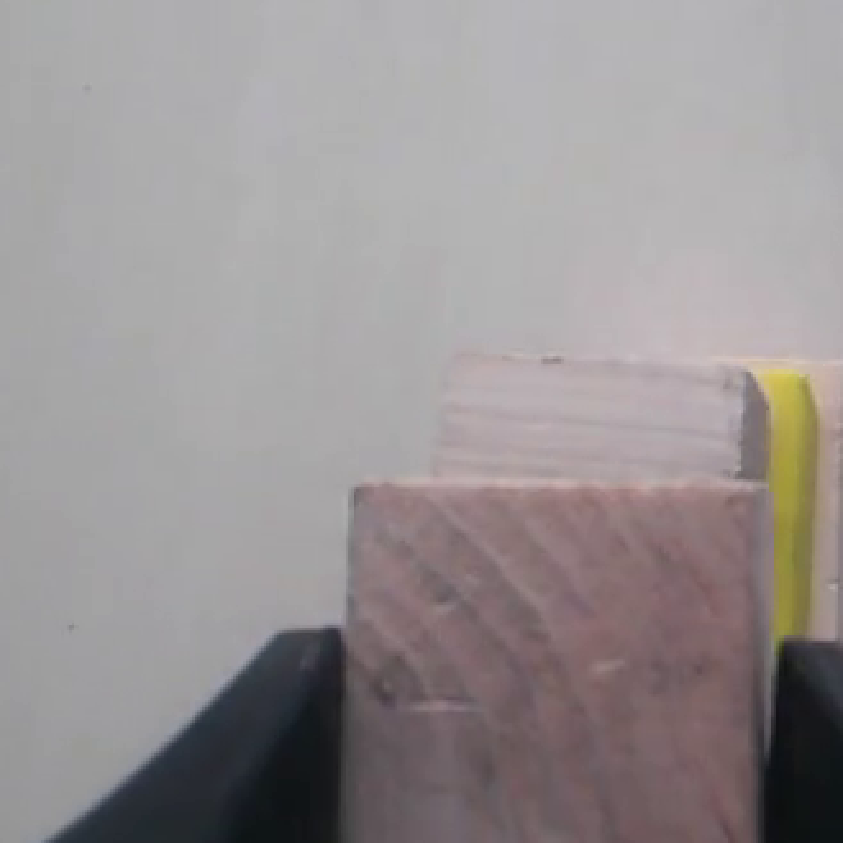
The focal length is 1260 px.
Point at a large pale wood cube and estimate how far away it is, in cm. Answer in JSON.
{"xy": [554, 708], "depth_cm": 10.0}
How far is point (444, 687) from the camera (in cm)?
11.1
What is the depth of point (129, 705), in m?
0.410
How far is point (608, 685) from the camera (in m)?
0.107
